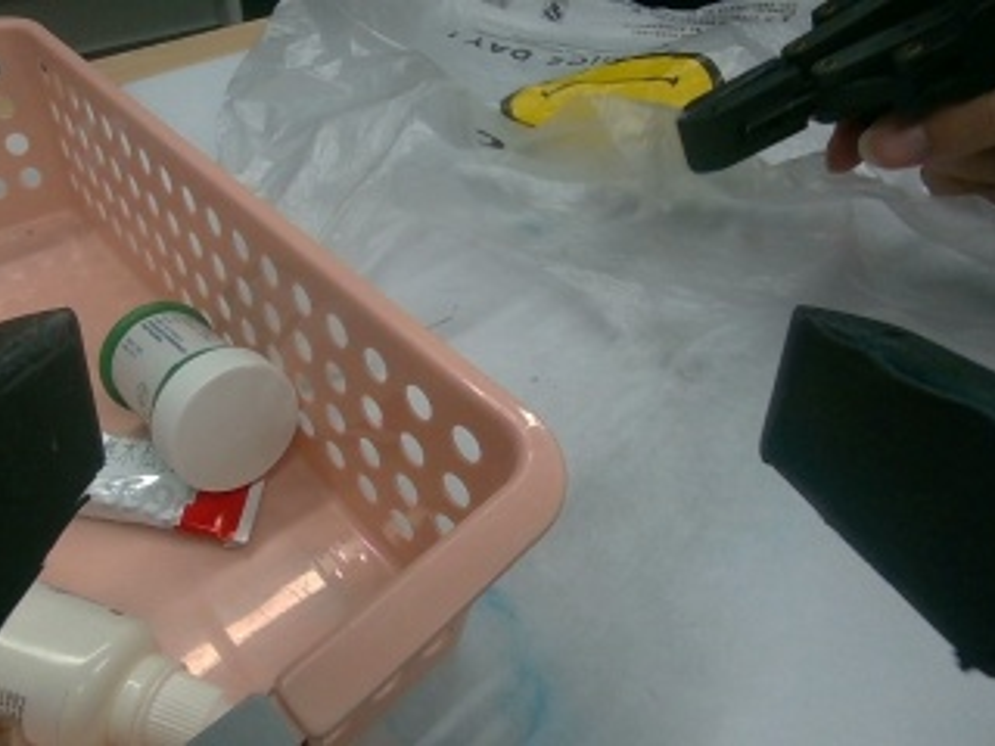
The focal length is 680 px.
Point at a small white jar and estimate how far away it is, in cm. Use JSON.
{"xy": [212, 396], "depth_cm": 17.9}
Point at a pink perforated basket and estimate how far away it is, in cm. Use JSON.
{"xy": [29, 200], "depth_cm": 30.0}
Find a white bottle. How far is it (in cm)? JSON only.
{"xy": [76, 676], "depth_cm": 14.6}
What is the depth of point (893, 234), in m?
0.321
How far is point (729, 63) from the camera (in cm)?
40.5
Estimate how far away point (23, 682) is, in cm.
14.7
